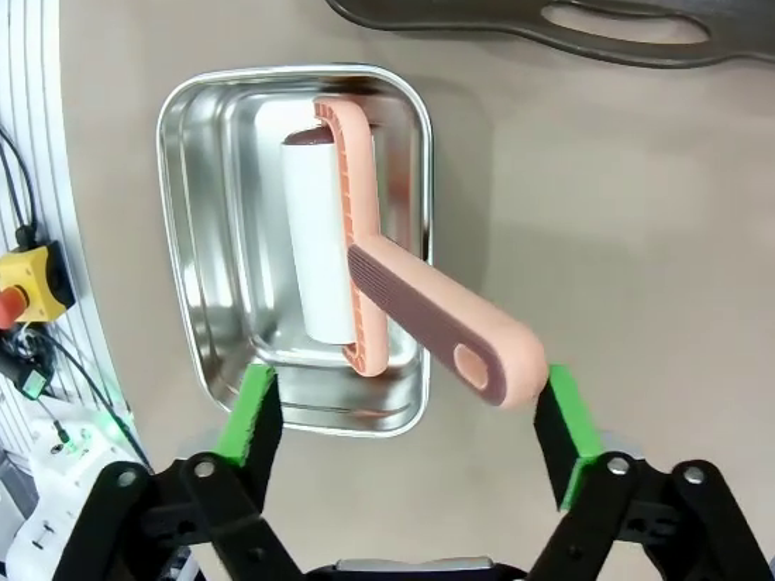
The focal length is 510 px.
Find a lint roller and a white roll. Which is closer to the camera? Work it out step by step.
Lint roller: at (491, 349), depth ~ 13.6 cm
White roll: at (309, 151), depth ~ 21.7 cm
Comparison: 13.6 < 21.7
Answer: lint roller
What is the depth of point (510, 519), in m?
0.347
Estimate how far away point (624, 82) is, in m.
0.235
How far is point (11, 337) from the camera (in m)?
0.513
